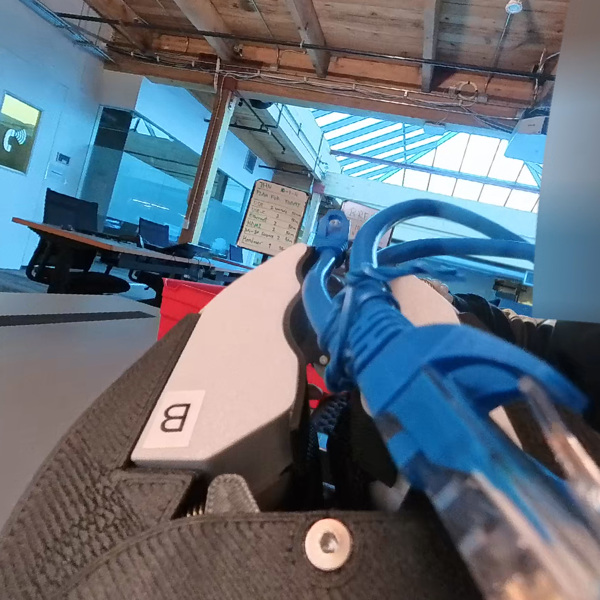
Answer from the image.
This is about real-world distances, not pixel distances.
[request] I'm wondering how far the spot at (554, 439) is from the spot at (119, 397).
[reply] Roughly 3.1 inches.
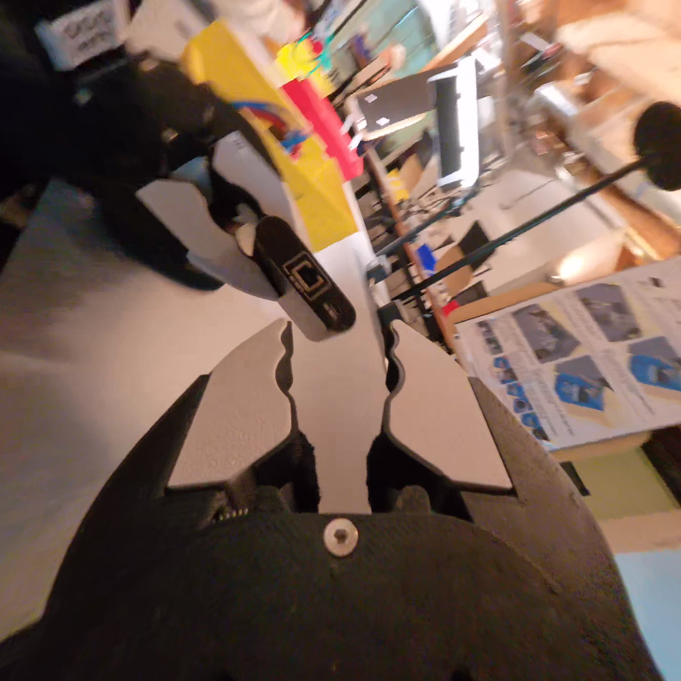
[request] I'm wondering how far the spot at (495, 422) is from the spot at (282, 1).
[reply] Roughly 41.4 inches.
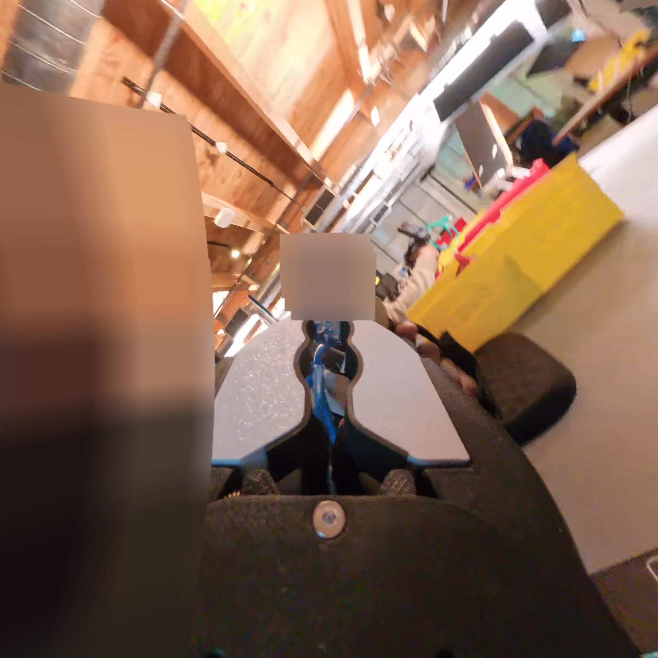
[request] I'm wondering how far the spot at (2, 48) is from the spot at (650, 371).
[reply] Roughly 85.6 inches.
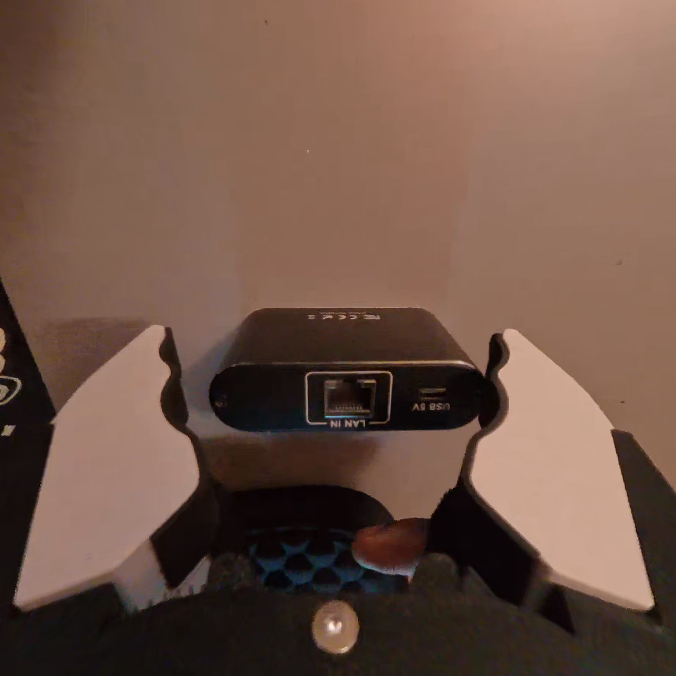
[request] I'm wondering how far the spot at (528, 49) is from the spot at (54, 216).
[reply] Roughly 6.4 inches.
